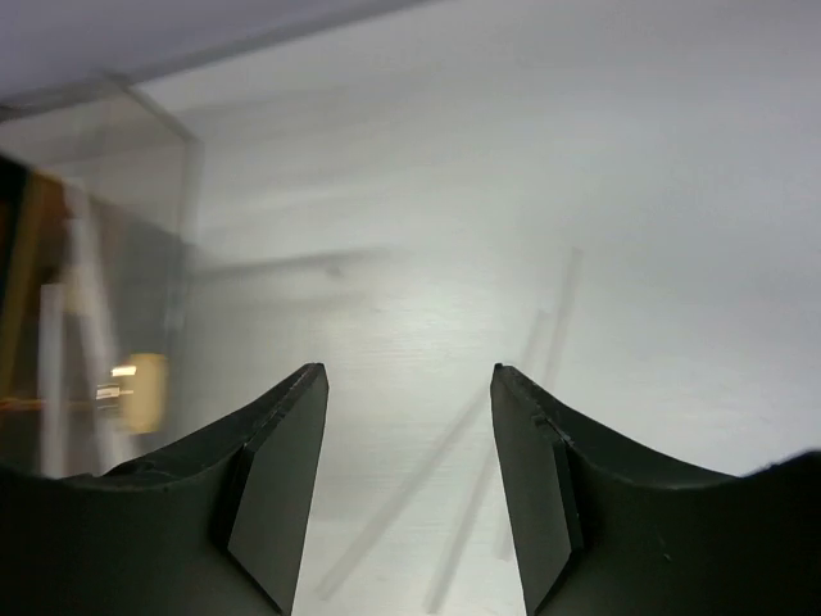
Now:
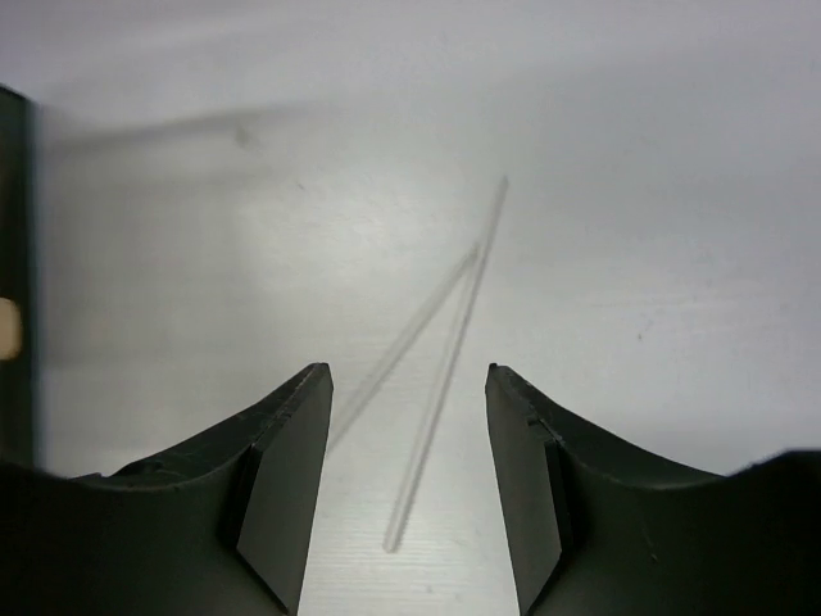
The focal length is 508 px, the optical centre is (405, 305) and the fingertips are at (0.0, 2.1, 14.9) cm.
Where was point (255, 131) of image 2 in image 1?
[344, 267]
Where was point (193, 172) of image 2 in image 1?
[289, 298]
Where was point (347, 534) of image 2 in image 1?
[393, 594]
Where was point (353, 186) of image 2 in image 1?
[419, 310]
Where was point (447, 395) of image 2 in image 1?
[486, 481]
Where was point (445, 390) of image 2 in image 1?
[487, 477]
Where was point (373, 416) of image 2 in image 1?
[422, 497]
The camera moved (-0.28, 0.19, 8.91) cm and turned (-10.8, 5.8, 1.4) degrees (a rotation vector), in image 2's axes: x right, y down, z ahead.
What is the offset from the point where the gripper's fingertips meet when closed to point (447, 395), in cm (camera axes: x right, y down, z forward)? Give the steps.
Same point in image 1: (486, 481)
Lens distortion: small
Without the rotation = (486, 481) rotated by (10.8, -5.8, -1.4) degrees = (434, 377)
Parallax in y = 377 − 395 = -18 px
Pixels from centre = 377 − 305 = 72 px
Depth = (focal length × move down − pixels from centre × move ahead) ÷ parallax = (508 × 0.19 − 72 × 8.91) ÷ (-18) = (96.52 − 641.52) ÷ (-18) = -545 ÷ (-18) = 30.3 cm
Right of the camera = (x − centre x) × depth ÷ focal length = (447 − 405) × 30.3 ÷ 508 = 2.5 cm
Down from the camera = (y − centre y) × depth ÷ focal length = (395 − 305) × 30.3 ÷ 508 = 5.4 cm
From the fingertips = (right, down, depth) − fingertips = (2.5, 5.4, 30.3) − (0.0, 2.1, 14.9) = (2.5, 3.3, 15.4) cm
Is that point where the fingertips would close? no
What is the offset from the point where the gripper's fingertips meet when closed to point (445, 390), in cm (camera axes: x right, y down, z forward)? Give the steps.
Same point in image 1: (487, 477)
Lens distortion: small
Without the rotation = (487, 477) rotated by (10.8, -5.8, -1.4) degrees = (435, 373)
Parallax in y = 373 − 390 = -17 px
Pixels from centre = 373 − 305 = 68 px
Depth = (focal length × move down − pixels from centre × move ahead) ÷ parallax = (508 × 0.19 − 68 × 8.91) ÷ (-17) = (96.52 − 605.88) ÷ (-17) = -509.36 ÷ (-17) = 30.0 cm
Right of the camera = (x − centre x) × depth ÷ focal length = (445 − 405) × 30.0 ÷ 508 = 2.4 cm
Down from the camera = (y − centre y) × depth ÷ focal length = (390 − 305) × 30.0 ÷ 508 = 5.0 cm
From the fingertips = (right, down, depth) − fingertips = (2.4, 5.0, 30.0) − (0.0, 2.1, 14.9) = (2.4, 2.9, 15.1) cm
Is that point where the fingertips would close? no
